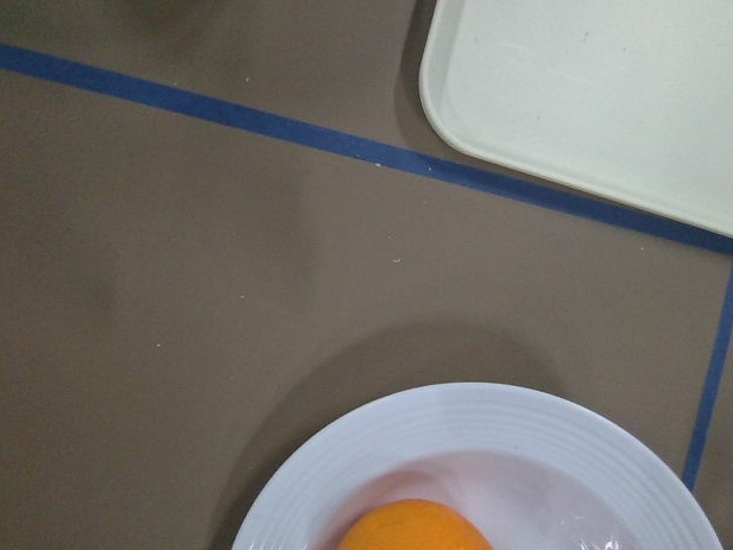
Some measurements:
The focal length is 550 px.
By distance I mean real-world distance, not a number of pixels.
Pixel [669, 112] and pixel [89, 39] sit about eleven inches from each other.
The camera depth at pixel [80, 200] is nine inches.
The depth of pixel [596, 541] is eleven inches.
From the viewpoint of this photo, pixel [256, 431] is ten inches away.
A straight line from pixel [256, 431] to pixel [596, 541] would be seven inches long.
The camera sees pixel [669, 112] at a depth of eleven inches.
